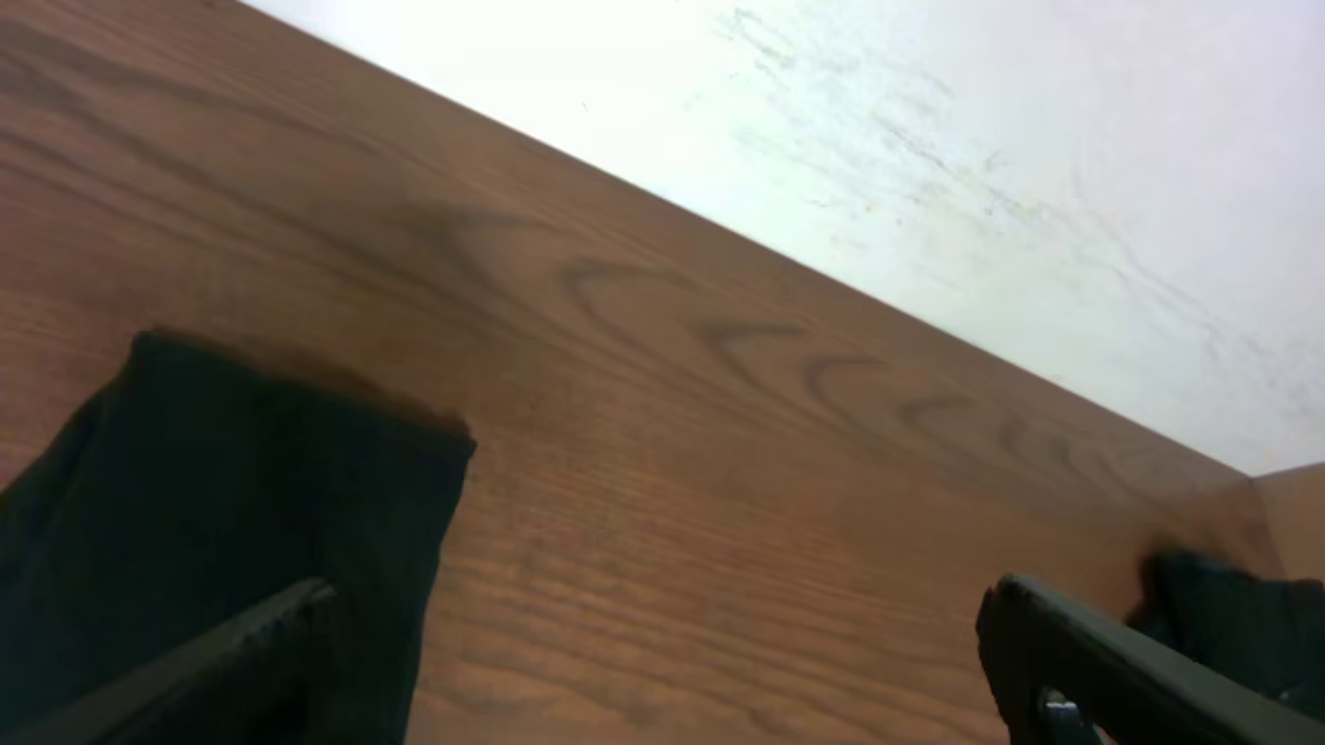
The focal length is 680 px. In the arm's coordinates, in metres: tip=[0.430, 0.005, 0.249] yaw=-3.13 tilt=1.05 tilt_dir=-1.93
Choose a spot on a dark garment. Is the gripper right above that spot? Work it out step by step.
Dark garment: at (222, 485)
Spot straight below the gripper: (347, 683)
Offset right in the picture ≈ -0.067 m
Offset up in the picture ≈ 0.070 m
Picture right, in the arm's axes = (cos(yaw), sin(yaw)) = (cos(-3.13), sin(-3.13)) = (-1.000, -0.012)
Picture up, in the arm's axes = (-sin(yaw), cos(yaw)) = (0.012, -1.000)
Move = offset right * picture right + offset up * picture up = -0.067 * (-1.000, -0.012) + 0.070 * (0.012, -1.000) = (0.068, -0.069) m
Goal = tip + move = (0.430, 0.005) + (0.068, -0.069) = (0.498, -0.064) m
Length of the move = sqrt(0.068^2 + (-0.069)^2) = 0.097 m
Lined up (within 0.02 m)? 0.097 >= 0.02, so no
